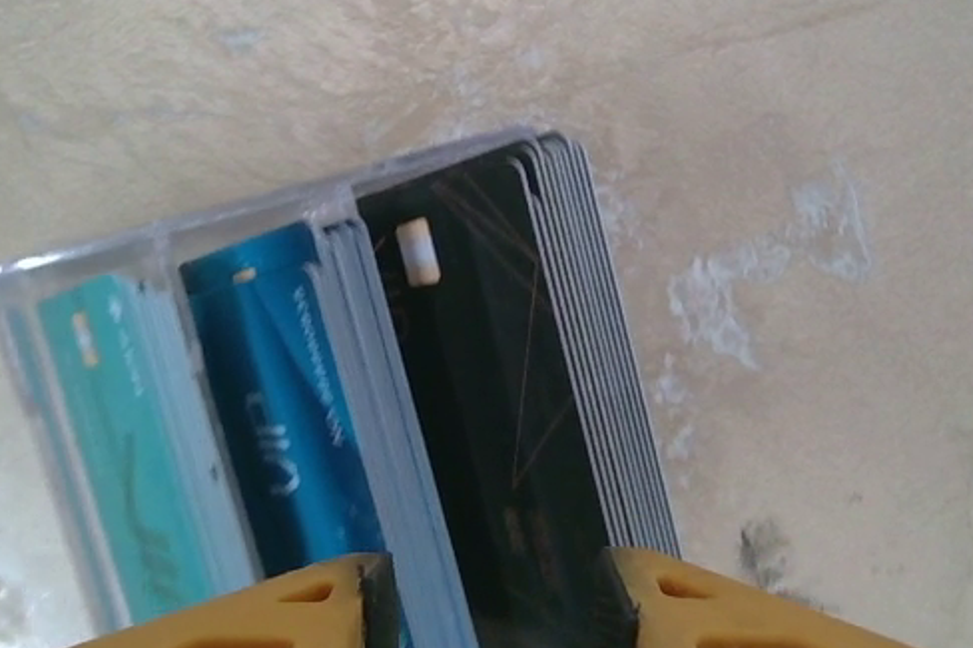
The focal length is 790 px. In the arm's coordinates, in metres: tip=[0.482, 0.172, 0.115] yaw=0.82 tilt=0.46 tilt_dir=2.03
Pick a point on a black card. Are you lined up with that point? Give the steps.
Black card: at (487, 409)
Going straight down, the gripper lands at: (453, 482)
Offset right in the picture ≈ 0.005 m
Offset up in the picture ≈ 0.014 m
Picture right, in the arm's axes = (cos(yaw), sin(yaw)) = (cos(0.82), sin(0.82)) = (0.682, 0.731)
Picture up, in the arm's axes = (-sin(yaw), cos(yaw)) = (-0.731, 0.682)
Move = offset right · picture right + offset up · picture up = 0.005 · (0.682, 0.731) + 0.014 · (-0.731, 0.682) = (-0.007, 0.013) m
Target = tip + move = (0.482, 0.172) + (-0.007, 0.013) = (0.475, 0.185) m
Distance to move = √((-0.007)² + 0.013²) = 0.015 m
Lined up (within 0.02 m)? 0.015 < 0.02, so yes
